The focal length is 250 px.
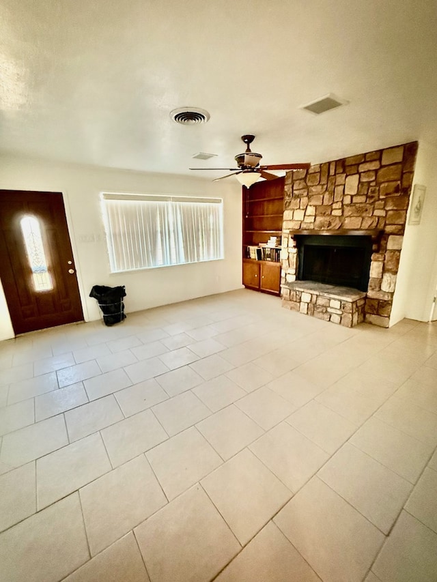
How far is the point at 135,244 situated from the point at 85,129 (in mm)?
2244

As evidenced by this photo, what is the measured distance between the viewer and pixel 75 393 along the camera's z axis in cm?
243

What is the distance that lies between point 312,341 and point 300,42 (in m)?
2.96

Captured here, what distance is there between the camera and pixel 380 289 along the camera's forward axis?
3645mm

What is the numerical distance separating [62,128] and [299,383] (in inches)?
133

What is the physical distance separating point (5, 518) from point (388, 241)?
4.57 meters

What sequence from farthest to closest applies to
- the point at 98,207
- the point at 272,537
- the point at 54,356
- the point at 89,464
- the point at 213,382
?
1. the point at 98,207
2. the point at 54,356
3. the point at 213,382
4. the point at 89,464
5. the point at 272,537

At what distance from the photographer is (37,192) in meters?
3.56

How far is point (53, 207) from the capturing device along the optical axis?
3709 millimetres

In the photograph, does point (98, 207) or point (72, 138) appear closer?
point (72, 138)

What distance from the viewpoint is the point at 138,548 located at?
1.25 m

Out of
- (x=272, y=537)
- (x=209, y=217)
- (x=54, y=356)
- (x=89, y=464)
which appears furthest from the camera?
(x=209, y=217)

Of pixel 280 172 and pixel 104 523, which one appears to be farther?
pixel 280 172

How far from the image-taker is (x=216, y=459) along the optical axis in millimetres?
1709

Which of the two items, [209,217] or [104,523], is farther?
[209,217]

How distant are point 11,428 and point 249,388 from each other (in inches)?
80.1

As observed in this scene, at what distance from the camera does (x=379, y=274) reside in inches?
142

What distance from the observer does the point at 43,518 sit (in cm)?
139

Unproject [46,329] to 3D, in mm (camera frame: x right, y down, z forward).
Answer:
(-2715, 615, 3922)

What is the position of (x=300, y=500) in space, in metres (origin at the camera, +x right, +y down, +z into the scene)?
(0.48, 1.22, 1.45)

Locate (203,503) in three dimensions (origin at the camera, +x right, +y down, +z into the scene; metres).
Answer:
(-0.09, 1.24, 1.44)

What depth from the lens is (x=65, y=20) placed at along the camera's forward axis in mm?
1184

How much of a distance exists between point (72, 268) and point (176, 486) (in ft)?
11.8
